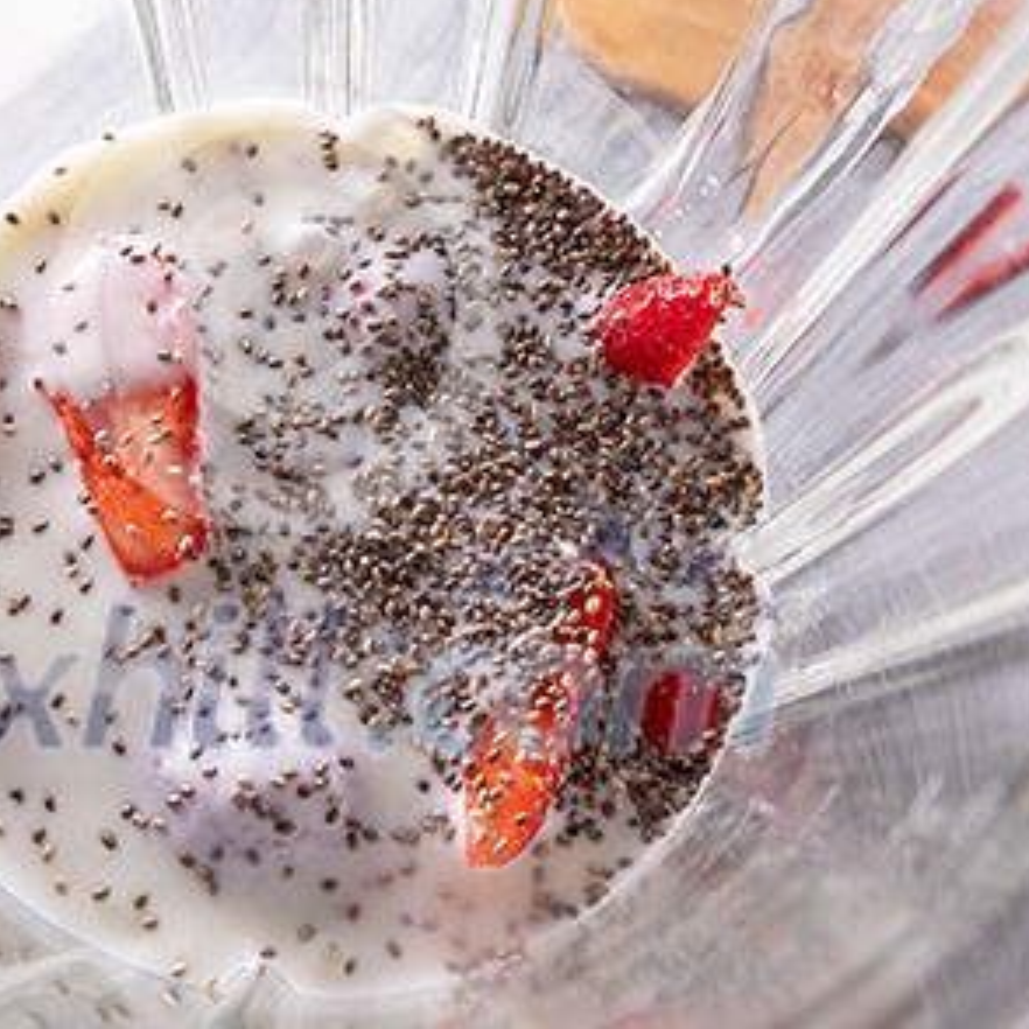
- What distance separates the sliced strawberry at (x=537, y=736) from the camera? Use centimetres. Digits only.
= 30.4
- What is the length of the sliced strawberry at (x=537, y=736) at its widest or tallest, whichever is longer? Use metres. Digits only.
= 0.030
